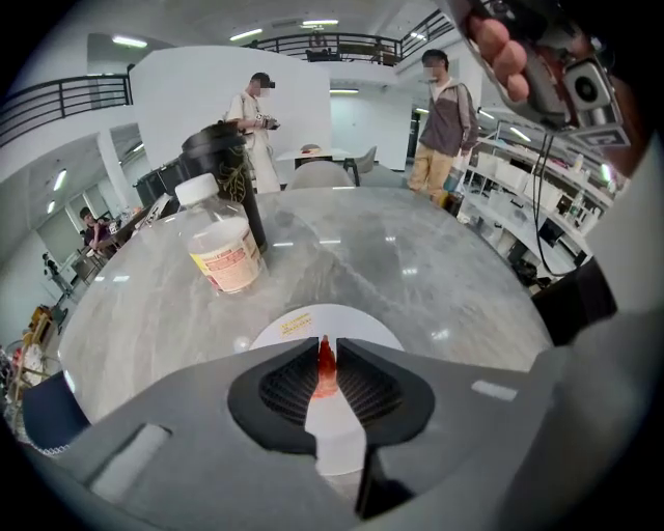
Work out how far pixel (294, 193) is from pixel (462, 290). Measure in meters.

Around 0.534 meters.

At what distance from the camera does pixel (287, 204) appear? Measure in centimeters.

Around 44.1 centimeters.

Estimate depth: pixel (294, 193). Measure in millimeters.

Around 503 millimeters.

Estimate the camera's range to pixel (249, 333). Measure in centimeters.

Around 18.4 centimeters.

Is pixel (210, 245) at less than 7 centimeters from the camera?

Nope.

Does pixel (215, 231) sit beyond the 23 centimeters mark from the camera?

Nope.

